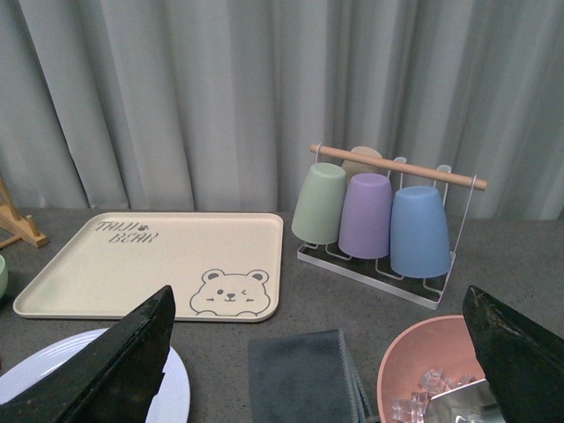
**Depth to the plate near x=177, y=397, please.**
Estimated at 35.7 cm.

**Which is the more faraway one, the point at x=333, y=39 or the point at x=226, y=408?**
That's the point at x=333, y=39.

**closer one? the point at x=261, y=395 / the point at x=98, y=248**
The point at x=261, y=395 is in front.

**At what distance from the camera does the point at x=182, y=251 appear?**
Maybe 61.4 cm.

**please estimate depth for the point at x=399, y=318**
It's 47.7 cm away.

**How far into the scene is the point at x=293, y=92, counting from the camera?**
The depth is 63.0 cm.

